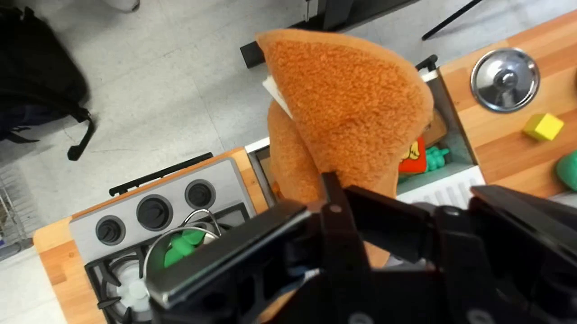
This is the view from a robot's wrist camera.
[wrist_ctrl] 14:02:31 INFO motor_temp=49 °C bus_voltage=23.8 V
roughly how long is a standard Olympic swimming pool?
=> An Olympic swimming pool is 50 meters long.
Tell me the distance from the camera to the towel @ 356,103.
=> Somewhere near 15.9 cm.
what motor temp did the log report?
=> The log reported a motor temperature of 49 °C.
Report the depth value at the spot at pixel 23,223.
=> Looks like 111.3 cm.
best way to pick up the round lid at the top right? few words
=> Grip the center knob, lift straight up
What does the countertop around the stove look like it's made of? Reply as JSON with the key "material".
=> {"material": "wood"}
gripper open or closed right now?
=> Looks closed
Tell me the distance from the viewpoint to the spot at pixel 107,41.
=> Approximately 105.3 cm.
